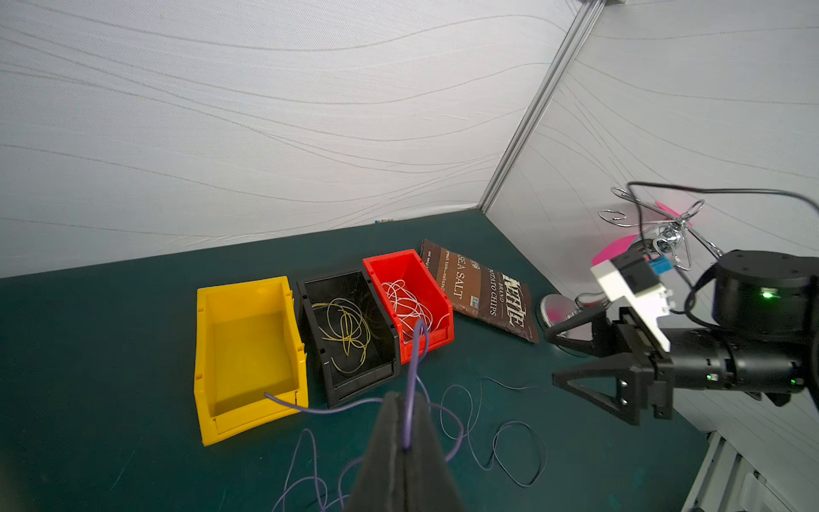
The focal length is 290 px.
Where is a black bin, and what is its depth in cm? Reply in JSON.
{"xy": [351, 285], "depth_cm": 52.5}
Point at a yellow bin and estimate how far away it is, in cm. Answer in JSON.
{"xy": [248, 340], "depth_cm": 44.8}
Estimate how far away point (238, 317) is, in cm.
46.0
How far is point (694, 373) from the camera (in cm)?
26.1
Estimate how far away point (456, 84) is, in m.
0.619
